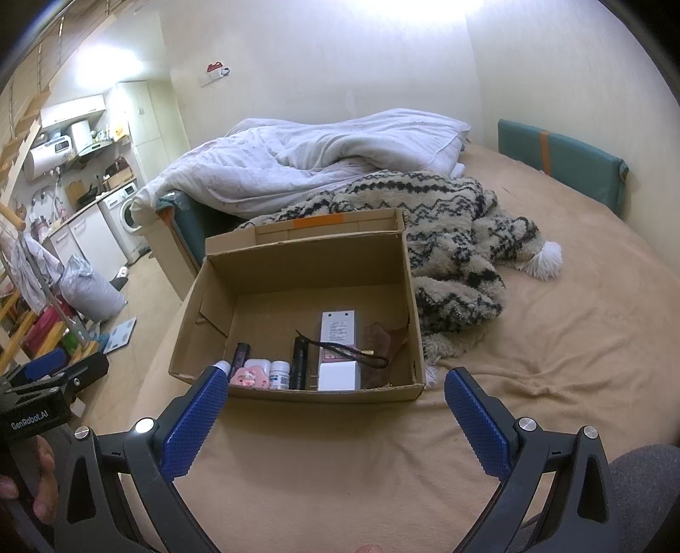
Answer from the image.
Q: How far is the sheet located at (553, 340) away from the duvet located at (323, 158)? Use cm. Reply in plain English.
A: Taking depth into account, the sheet located at (553, 340) and the duvet located at (323, 158) are 77.7 centimetres apart.
Q: Is the orange tape strip located at (319, 222) farther from the camera than the cardboard box located at (298, 272), or is it the other way around? Reply in plain English.
A: Between the orange tape strip located at (319, 222) and the cardboard box located at (298, 272), the greater distance from the camera belongs to the orange tape strip.
Q: What's the distance from my viewpoint to the sheet located at (553, 340)? Use cm. Reply in plain English.
A: The scene depth at the sheet located at (553, 340) is 27.5 centimetres.
